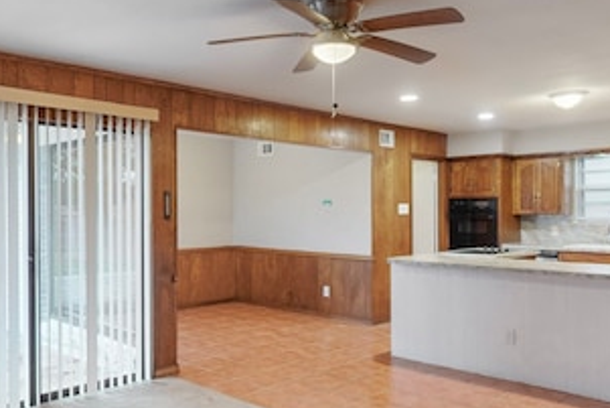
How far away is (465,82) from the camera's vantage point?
480cm

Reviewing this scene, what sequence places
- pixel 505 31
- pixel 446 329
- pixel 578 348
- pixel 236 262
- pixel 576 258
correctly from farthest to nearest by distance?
pixel 236 262 > pixel 576 258 > pixel 446 329 > pixel 578 348 > pixel 505 31

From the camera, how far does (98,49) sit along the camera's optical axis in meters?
4.05

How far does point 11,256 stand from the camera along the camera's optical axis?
4164 millimetres

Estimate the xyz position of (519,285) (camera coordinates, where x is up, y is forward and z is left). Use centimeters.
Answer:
(-62, 453, -165)

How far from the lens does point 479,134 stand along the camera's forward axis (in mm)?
7631

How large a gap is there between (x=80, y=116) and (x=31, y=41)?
71 centimetres

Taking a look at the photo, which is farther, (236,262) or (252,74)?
(236,262)

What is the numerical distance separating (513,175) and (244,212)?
12.3ft

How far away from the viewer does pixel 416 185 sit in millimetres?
7811

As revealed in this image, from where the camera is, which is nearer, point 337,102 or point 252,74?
point 252,74

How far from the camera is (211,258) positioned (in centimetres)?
861

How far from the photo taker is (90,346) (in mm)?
4523

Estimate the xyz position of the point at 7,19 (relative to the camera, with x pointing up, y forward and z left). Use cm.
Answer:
(98, 345, 157)

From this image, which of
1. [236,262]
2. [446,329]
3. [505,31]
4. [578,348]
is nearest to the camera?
[505,31]

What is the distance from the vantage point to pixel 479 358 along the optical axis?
4748 millimetres

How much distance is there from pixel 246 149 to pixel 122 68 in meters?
4.38

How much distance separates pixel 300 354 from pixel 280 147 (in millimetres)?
3455

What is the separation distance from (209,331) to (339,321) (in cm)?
149

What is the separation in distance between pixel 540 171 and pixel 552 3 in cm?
473

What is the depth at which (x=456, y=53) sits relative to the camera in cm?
394

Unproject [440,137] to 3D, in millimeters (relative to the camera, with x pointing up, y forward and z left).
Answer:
(879, 7925, -1814)

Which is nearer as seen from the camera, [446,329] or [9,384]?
[9,384]
